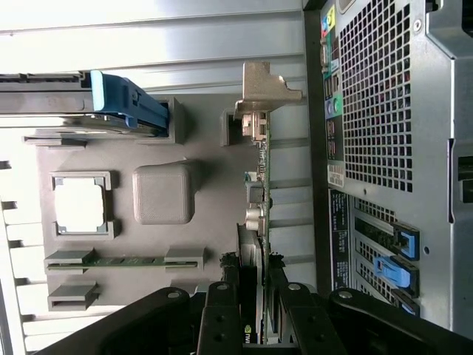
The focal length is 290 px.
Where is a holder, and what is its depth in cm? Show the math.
Pixel: (164, 194)
Endpoints: (162, 164), (165, 224)
Span in pixels = √((165 − 162)² + (224 − 164)²) = 60 px
Real span ≈ 3.0 cm
Depth = focal length × real span / span in pixels = 290 × 3.0 / 60 = 14.5 cm
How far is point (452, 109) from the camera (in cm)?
11.7
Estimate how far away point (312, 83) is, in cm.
26.1
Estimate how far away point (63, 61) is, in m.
0.274
